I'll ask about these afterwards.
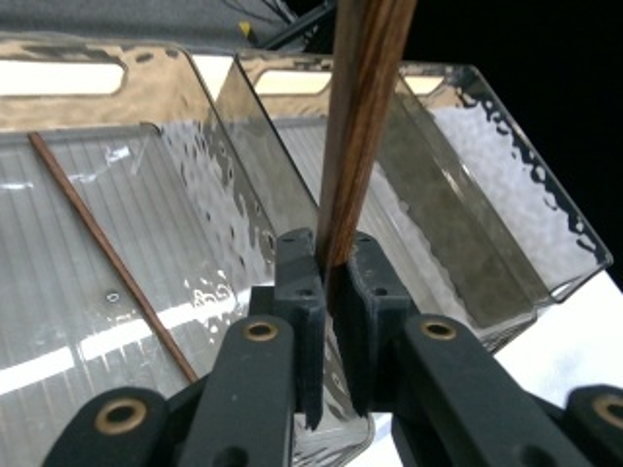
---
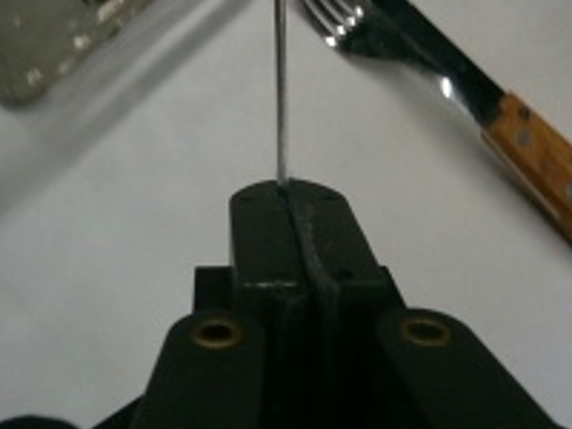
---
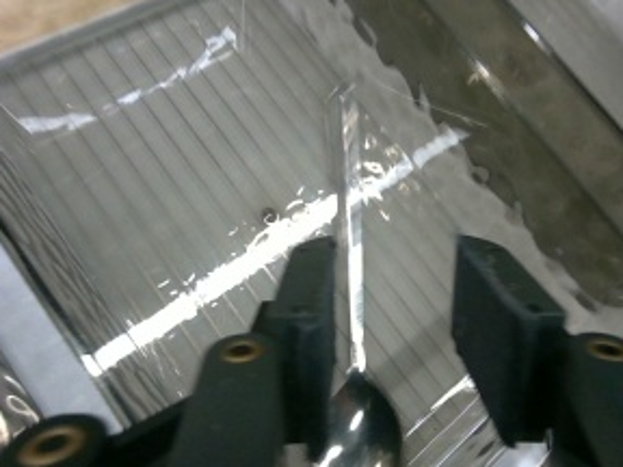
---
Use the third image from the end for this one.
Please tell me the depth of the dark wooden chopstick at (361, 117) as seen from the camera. 6 centimetres
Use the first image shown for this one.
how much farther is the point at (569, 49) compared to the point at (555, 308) 60 centimetres
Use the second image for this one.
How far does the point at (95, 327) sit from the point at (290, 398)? 13 centimetres
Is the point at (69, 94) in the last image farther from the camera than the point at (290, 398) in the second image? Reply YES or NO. YES
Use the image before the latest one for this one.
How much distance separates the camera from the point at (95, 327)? 19 centimetres
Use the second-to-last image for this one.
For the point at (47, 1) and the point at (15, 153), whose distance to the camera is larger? the point at (15, 153)
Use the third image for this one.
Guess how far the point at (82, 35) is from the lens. 23 centimetres
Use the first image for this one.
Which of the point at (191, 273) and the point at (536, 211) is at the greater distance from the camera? the point at (536, 211)
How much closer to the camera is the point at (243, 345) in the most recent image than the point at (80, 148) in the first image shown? 21 centimetres
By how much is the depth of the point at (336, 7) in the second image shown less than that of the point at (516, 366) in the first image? 16 centimetres
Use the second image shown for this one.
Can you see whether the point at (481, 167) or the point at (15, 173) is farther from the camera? the point at (481, 167)
